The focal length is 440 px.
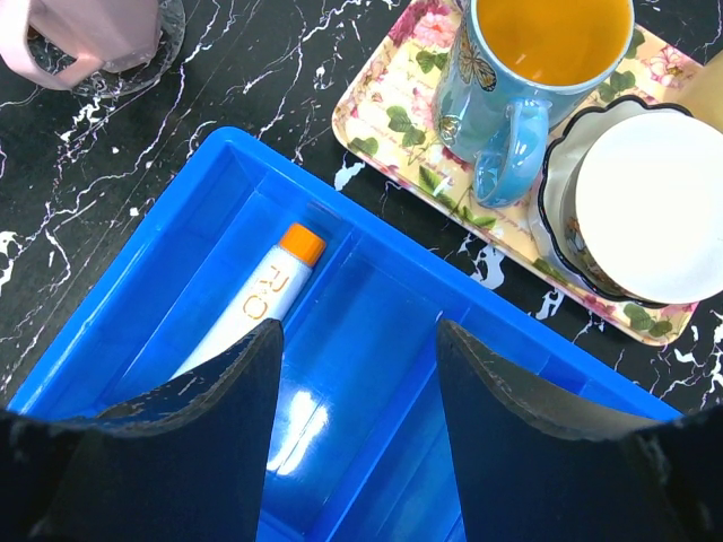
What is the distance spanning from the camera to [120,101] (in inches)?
12.79

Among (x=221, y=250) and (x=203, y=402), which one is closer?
(x=203, y=402)

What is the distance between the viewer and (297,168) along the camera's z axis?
0.239 meters

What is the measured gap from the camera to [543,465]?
0.209 feet

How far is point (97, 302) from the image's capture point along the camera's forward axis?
225 millimetres

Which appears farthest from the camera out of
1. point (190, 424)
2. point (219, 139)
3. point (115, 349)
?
point (115, 349)

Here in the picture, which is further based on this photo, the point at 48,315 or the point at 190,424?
the point at 48,315

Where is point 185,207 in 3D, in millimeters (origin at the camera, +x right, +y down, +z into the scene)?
(-98, -37, 240)

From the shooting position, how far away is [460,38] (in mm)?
242

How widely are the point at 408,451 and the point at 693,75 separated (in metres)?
0.361

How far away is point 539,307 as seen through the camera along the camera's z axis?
1.067 feet

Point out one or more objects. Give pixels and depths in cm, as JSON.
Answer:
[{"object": "orange-capped toothpaste", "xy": [254, 311], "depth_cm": 27.9}, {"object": "blue bin", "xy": [373, 283], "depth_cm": 31.4}]

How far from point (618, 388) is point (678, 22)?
0.323 meters

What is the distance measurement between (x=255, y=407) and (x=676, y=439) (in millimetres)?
92

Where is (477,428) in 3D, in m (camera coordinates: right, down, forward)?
(0.025, 0.034, 0.099)

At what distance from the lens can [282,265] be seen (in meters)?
0.281

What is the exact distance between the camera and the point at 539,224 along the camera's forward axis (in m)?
0.294

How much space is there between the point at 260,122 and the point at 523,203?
0.205m
